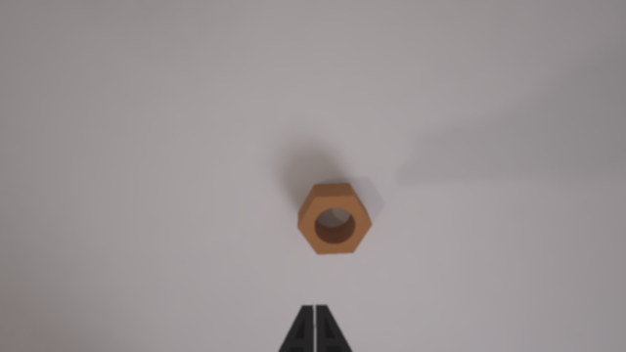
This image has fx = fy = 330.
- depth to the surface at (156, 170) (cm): 20.1
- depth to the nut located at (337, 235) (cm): 20.8
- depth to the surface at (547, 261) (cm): 23.2
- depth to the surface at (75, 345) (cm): 24.8
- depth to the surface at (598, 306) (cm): 24.7
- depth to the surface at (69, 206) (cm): 20.8
